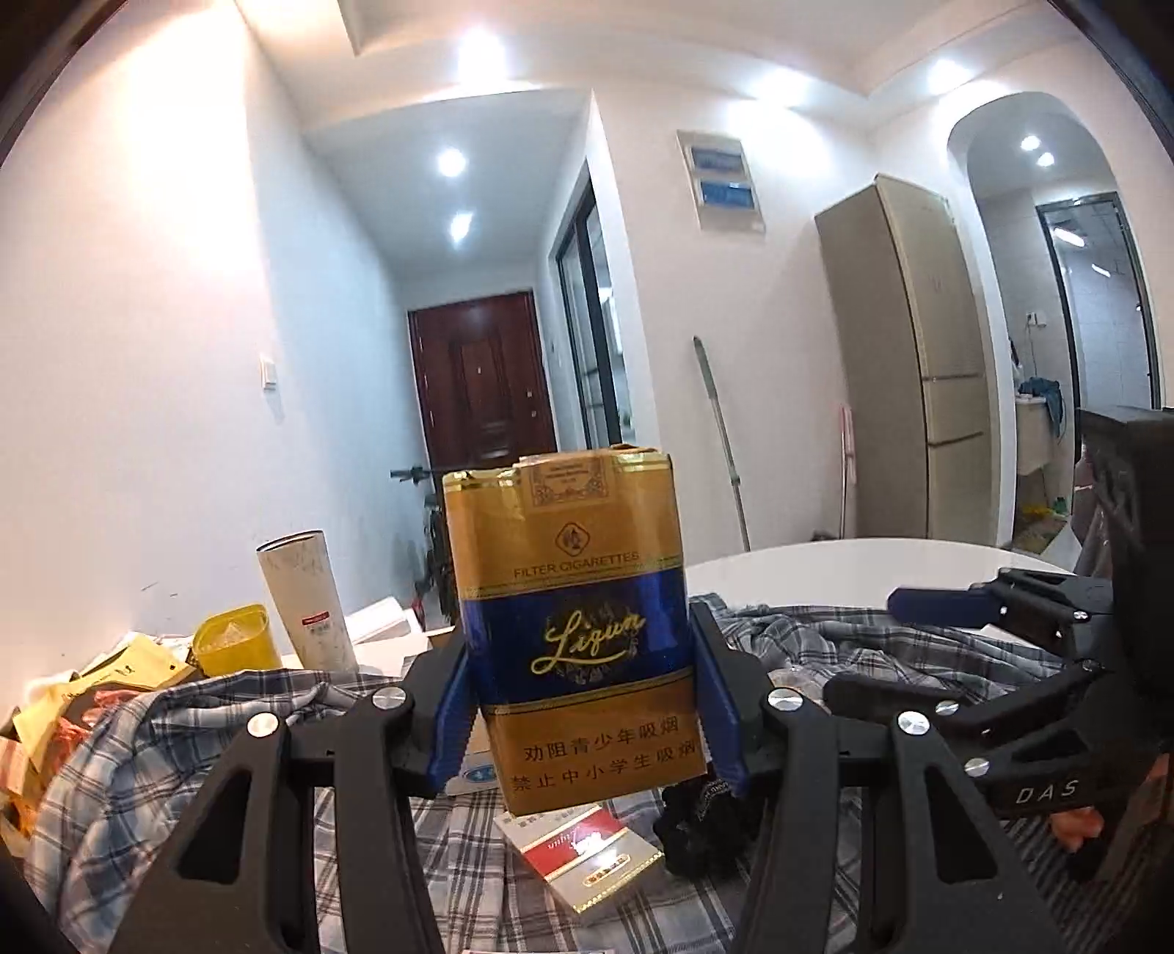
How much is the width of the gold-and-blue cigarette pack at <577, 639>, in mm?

50 mm

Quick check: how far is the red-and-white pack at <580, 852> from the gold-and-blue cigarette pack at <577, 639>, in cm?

18.0 cm

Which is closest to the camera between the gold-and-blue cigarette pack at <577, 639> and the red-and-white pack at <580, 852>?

the gold-and-blue cigarette pack

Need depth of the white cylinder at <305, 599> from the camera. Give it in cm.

39.3 cm

